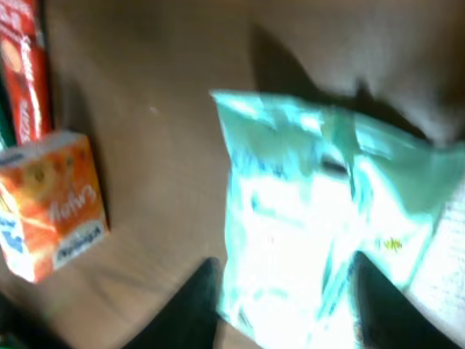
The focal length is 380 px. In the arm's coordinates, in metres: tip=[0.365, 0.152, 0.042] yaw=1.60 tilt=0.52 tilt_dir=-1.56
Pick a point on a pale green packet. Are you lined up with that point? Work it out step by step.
Pale green packet: at (342, 185)
Going straight down, the gripper lands at: (326, 223)
Gap right in the image ≈ 0.003 m
Gap up in the image ≈ 0.013 m
Image right, in the arm's axes = (cos(yaw), sin(yaw)) = (cos(1.60), sin(1.60)) = (-0.029, 1.000)
Image up, in the arm's axes = (-sin(yaw), cos(yaw)) = (-1.000, -0.029)
Move = gap right * image right + gap up * image up = 0.003 * (-0.029, 1.000) + 0.013 * (-1.000, -0.029) = (-0.013, 0.003) m
New position = tip + move = (0.365, 0.152) + (-0.013, 0.003) = (0.352, 0.155) m
Distance to move = sqrt((-0.013)^2 + 0.003^2) = 0.013 m
Lined up (within 0.02 m)? 0.013 < 0.02, so yes
